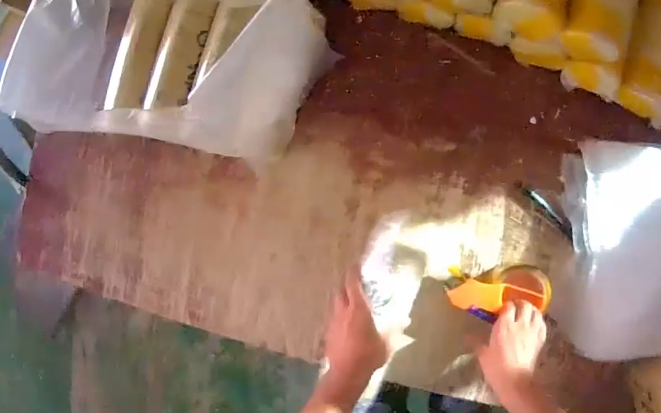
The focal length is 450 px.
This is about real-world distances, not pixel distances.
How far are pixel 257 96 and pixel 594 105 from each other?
523mm

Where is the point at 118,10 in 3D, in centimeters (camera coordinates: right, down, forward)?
(-36.9, -34.9, 66.3)

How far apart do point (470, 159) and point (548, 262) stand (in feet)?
0.68

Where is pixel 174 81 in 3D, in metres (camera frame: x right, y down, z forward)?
(-0.247, -0.202, 0.660)

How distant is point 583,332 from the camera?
59.6 cm

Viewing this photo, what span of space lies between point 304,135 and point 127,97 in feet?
1.00

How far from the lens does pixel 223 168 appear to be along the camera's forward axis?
0.72 meters

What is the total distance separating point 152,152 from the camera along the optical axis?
2.464 ft

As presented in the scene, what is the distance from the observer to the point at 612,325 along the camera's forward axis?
58.3cm

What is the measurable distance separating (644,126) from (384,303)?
52.0 cm

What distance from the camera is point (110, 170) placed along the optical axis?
77.0 centimetres

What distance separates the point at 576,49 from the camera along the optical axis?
1.764 ft

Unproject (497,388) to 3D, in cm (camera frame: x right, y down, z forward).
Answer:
(20.4, 22.2, 49.4)

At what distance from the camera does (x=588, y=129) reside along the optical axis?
2.087 ft

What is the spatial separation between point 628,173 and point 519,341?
1.074 ft

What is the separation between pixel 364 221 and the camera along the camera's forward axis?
0.69m

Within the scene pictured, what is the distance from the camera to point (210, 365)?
1.52 m
